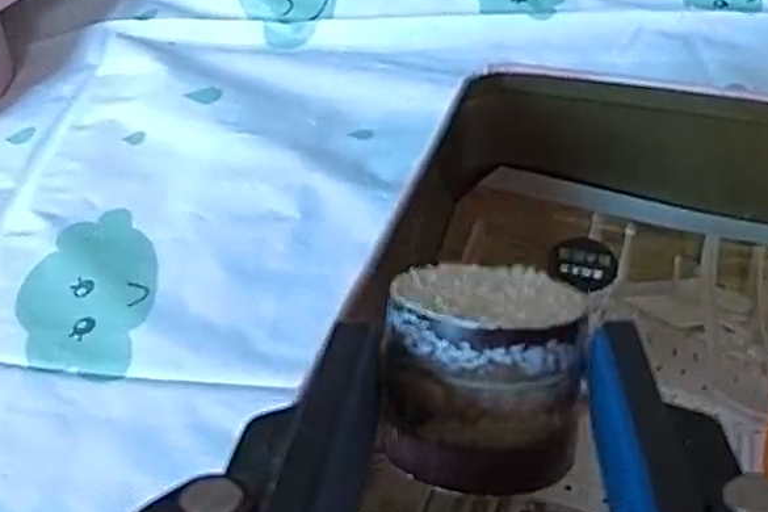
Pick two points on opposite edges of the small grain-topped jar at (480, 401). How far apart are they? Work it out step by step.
Real size ~ 3.5 cm
Edge pixels: (473, 491), (491, 267)
Size in pixels = sqrt((491 - 473)**2 + (491 - 267)**2) = 225 px
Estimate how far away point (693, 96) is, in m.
0.205
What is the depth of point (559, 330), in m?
0.116
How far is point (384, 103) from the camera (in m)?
0.283
